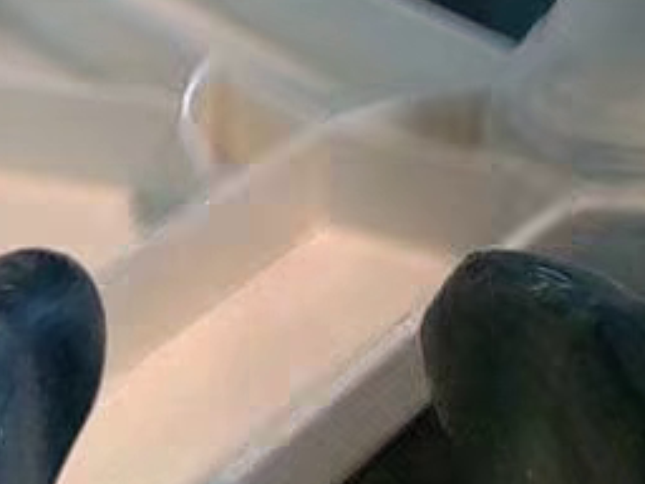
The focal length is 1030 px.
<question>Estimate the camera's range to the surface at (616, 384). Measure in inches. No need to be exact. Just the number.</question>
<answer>3</answer>
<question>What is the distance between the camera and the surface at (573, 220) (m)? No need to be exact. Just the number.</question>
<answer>0.19</answer>
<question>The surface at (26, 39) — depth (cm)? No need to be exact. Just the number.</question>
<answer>25</answer>
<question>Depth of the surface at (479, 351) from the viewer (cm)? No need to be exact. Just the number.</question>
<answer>9</answer>
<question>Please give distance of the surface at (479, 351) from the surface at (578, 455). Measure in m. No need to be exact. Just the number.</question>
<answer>0.02</answer>
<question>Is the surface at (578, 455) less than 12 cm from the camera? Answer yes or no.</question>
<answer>yes</answer>
